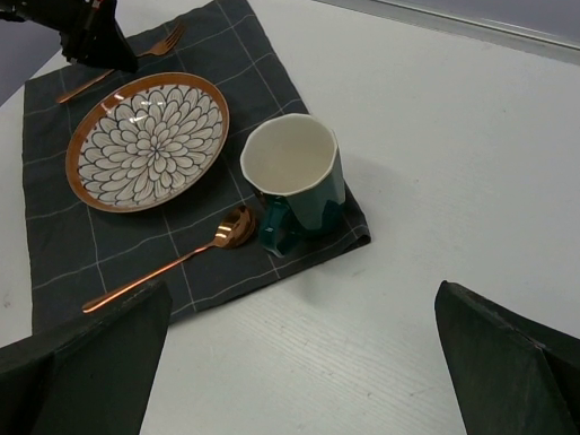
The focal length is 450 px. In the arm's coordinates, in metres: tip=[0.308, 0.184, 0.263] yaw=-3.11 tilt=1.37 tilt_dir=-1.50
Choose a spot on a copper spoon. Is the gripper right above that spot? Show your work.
Copper spoon: pixel (237, 226)
Where the gripper would land: (361, 402)
Gap right in the image ≈ -0.114 m
Gap up in the image ≈ 0.169 m
Image right, in the arm's axes = (cos(yaw), sin(yaw)) = (cos(-3.11), sin(-3.11)) = (-1.000, -0.032)
Image up, in the arm's axes = (-sin(yaw), cos(yaw)) = (0.032, -1.000)
Move = gap right × image right + gap up × image up = -0.114 × (-1.000, -0.032) + 0.169 × (0.032, -1.000) = (0.119, -0.165) m
Goal = tip + move = (0.308, 0.184) + (0.119, -0.165) = (0.427, 0.019) m
Distance to move = √(0.119² + (-0.165)²) = 0.203 m
Lined up (within 0.02 m)? 0.203 ≥ 0.02, so no
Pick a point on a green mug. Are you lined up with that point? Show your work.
Green mug: pixel (289, 156)
Where the gripper would land: (361, 402)
Gap right in the image ≈ -0.042 m
Gap up in the image ≈ 0.187 m
Image right, in the arm's axes = (cos(yaw), sin(yaw)) = (cos(-3.11), sin(-3.11)) = (-1.000, -0.032)
Image up, in the arm's axes = (-sin(yaw), cos(yaw)) = (0.032, -1.000)
Move = gap right × image right + gap up × image up = -0.042 × (-1.000, -0.032) + 0.187 × (0.032, -1.000) = (0.048, -0.186) m
Goal = tip + move = (0.308, 0.184) + (0.048, -0.186) = (0.356, -0.002) m
Distance to move = √(0.048² + (-0.186)²) = 0.192 m
Lined up (within 0.02 m)? 0.192 ≥ 0.02, so no
